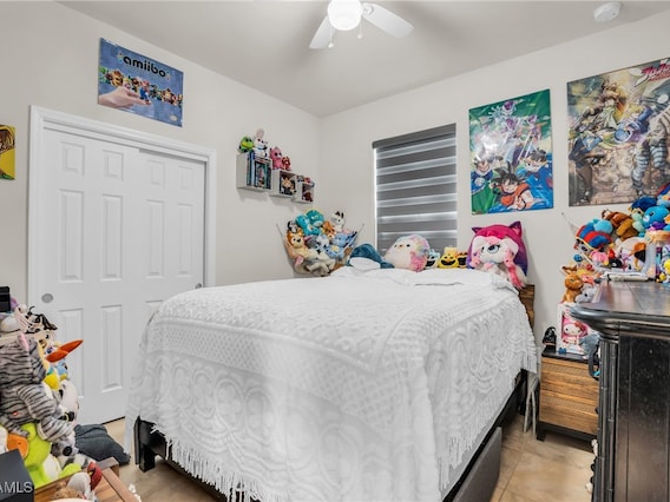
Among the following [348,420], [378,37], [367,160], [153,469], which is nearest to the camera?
[348,420]

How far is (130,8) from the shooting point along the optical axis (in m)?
2.23

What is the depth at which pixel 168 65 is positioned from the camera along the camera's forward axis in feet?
8.86

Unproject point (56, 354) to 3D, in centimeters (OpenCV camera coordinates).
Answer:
(-92, 34, 114)

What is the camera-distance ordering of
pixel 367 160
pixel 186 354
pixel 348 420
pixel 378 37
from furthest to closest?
pixel 367 160 → pixel 378 37 → pixel 186 354 → pixel 348 420

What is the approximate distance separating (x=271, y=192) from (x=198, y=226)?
0.80m

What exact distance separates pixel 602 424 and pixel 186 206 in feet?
9.44

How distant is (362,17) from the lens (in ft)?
7.08

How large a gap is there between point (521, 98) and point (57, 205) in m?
3.40

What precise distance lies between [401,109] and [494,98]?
0.87 m

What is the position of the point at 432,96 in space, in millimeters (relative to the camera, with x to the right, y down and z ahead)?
(894, -1431, 3259)

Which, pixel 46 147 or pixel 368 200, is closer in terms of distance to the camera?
pixel 46 147

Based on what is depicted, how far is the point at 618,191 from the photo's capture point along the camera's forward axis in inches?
94.6

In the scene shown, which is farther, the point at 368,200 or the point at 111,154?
the point at 368,200

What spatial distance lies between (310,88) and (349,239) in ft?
5.00

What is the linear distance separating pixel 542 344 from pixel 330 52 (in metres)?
2.76

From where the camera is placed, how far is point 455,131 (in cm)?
313

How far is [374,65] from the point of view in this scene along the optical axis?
9.59ft

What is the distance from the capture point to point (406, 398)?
97 centimetres

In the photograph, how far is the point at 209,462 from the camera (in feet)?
4.53

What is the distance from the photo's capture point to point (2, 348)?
2.95ft

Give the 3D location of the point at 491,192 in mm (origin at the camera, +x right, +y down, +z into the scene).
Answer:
(1284, -481, 2918)

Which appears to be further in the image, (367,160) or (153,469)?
(367,160)
